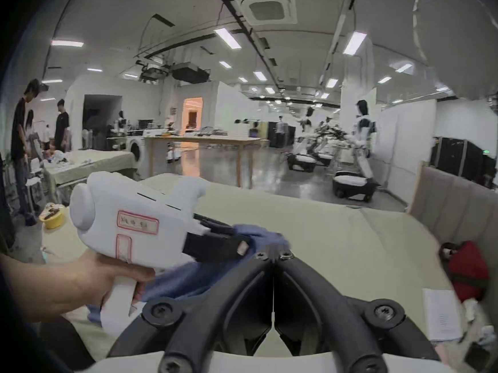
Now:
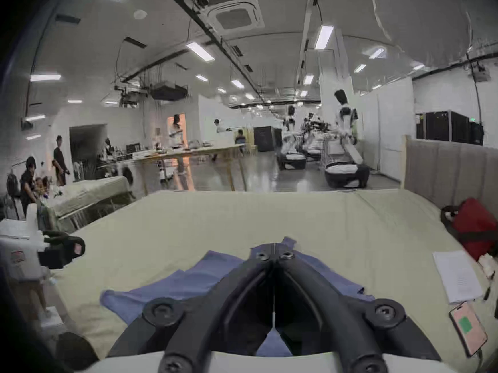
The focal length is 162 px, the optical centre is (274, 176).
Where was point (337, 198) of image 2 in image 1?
[343, 212]
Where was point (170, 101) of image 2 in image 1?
[190, 82]
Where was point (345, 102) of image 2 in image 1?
[366, 113]
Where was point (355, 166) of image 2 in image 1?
[364, 179]
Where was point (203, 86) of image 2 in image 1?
[225, 73]
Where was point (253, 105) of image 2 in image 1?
[272, 99]
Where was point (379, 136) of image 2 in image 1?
[392, 152]
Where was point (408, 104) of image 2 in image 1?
[428, 127]
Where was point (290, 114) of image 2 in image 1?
[308, 115]
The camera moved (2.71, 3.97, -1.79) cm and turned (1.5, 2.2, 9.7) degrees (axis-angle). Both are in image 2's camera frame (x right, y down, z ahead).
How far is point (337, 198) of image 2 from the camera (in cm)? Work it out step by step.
In image 1: (343, 212)
Lens distortion: too large to triangulate
Depth ~ 89.1 cm
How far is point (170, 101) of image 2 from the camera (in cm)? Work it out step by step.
In image 1: (190, 82)
Lens distortion: too large to triangulate
Depth ~ 607.5 cm
